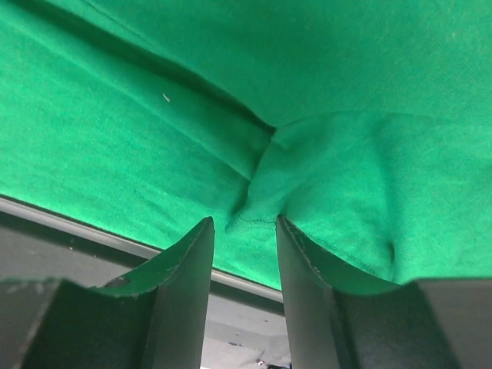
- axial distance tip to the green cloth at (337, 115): 1.6 centimeters
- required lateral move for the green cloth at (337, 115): right
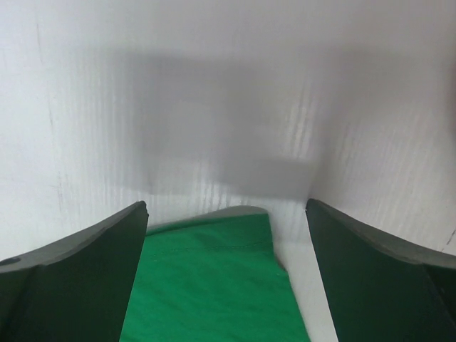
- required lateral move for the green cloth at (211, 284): left
